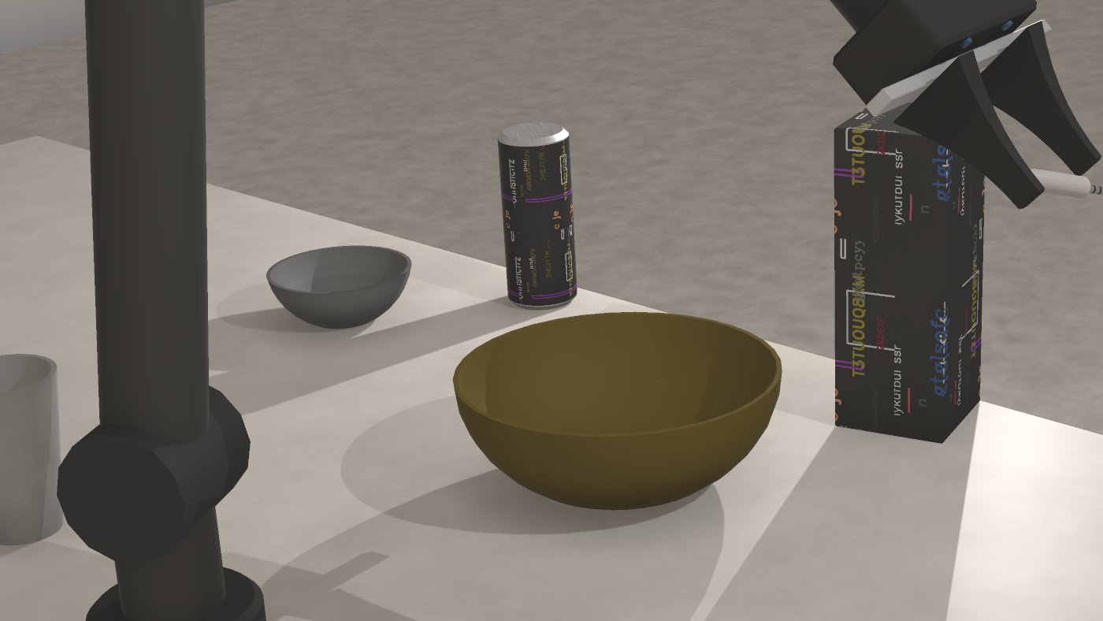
**What's the distance from my viewpoint to the box at (905,280)? Roughly is fine. Don't use digits.**
one hundred twenty centimetres

**depth check: the plug at (1066,184) vs the bowl at (338,277), which is farther**
the bowl

**Say the depth of the can at (537,215). Roughly is fine. Don't use digits.**
one hundred forty-six centimetres

**Is the spot at pixel (28,288) out past 80 centimetres from the camera?**
yes

**Tell me which of the spot at pixel (183,444) and the spot at pixel (215,127) sits nearer to the lens.**
the spot at pixel (183,444)

**What depth would a depth sensor at the camera report for the spot at pixel (848,496)? Roughly is fine. Don't use digits.**
one hundred sixteen centimetres

**Checking: how far is the spot at pixel (896,267) from my camera right now? Roughly is fine. Don't use digits.**
one hundred twenty centimetres

